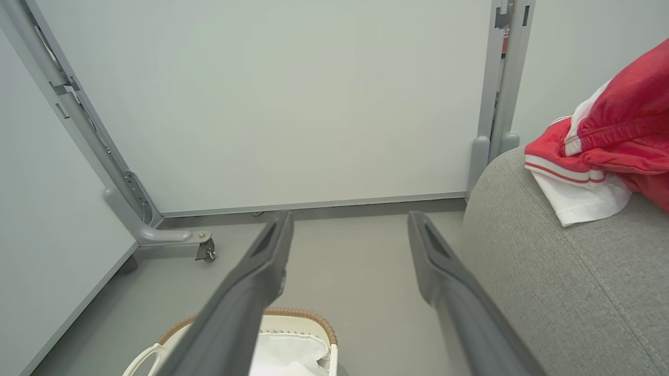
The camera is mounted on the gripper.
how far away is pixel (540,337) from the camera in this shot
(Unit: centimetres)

26.0 centimetres

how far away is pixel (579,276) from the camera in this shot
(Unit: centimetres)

24.4 centimetres

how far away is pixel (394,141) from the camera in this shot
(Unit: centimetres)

70.8 centimetres

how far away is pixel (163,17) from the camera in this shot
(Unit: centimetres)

60.6 centimetres

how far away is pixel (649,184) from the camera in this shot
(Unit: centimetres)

24.0 centimetres

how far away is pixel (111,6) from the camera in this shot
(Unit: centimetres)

60.1 centimetres

